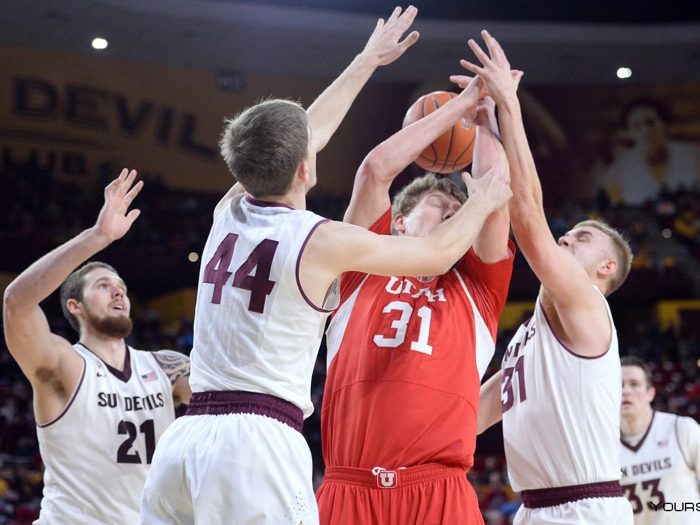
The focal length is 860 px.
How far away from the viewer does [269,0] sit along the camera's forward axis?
61.4 ft

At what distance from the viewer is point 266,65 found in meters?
21.6

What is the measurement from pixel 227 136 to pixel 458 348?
125 centimetres

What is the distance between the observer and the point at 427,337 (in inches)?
137

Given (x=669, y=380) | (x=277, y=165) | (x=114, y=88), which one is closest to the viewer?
(x=277, y=165)

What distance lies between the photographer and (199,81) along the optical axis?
22432 millimetres

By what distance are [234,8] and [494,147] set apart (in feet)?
51.2

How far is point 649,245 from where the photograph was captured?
23.1 m

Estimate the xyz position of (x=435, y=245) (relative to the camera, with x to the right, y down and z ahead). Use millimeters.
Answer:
(300, -58, 3006)

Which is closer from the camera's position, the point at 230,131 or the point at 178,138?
the point at 230,131

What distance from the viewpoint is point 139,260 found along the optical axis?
60.3ft

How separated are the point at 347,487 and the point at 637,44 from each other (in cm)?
1971

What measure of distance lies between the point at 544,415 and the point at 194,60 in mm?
18798

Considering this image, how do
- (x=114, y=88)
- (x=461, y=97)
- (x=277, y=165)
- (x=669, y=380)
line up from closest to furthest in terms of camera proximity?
(x=277, y=165) → (x=461, y=97) → (x=669, y=380) → (x=114, y=88)

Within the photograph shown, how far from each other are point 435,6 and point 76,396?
1663 cm

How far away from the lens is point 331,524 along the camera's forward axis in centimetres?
331

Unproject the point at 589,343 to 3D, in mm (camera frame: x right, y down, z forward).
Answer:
(1048, 355, 3765)

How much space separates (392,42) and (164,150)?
19.2 meters

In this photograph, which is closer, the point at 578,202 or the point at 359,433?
the point at 359,433

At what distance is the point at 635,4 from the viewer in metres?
20.3

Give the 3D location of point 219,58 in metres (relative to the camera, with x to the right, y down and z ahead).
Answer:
(-3.18, -4.96, 21.09)

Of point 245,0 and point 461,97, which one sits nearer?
point 461,97

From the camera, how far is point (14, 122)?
2079cm
